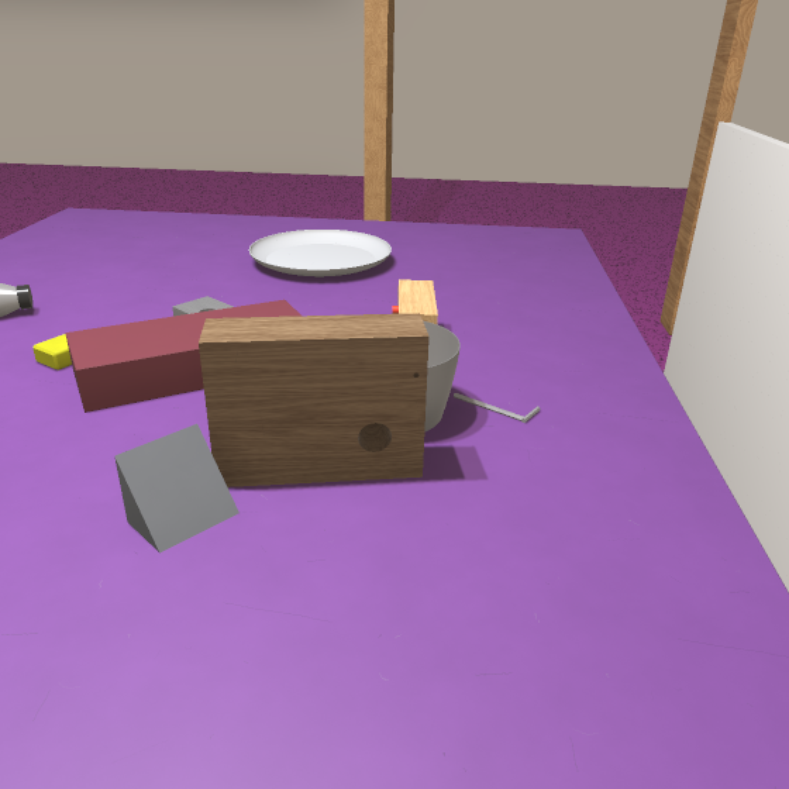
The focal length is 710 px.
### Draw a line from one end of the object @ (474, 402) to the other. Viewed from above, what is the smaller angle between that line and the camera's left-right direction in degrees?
37

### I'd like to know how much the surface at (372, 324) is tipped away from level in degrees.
0

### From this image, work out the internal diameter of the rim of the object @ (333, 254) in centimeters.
22.2

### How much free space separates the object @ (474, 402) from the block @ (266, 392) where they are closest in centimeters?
10.3

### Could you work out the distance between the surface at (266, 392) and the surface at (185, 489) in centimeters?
9.6

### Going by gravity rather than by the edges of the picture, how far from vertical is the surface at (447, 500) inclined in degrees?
90

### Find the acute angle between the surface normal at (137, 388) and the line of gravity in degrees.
90

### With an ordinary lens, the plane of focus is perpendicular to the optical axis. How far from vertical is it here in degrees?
28

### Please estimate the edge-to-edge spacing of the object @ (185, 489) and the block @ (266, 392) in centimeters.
0.5

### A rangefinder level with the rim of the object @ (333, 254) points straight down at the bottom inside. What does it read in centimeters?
1.8

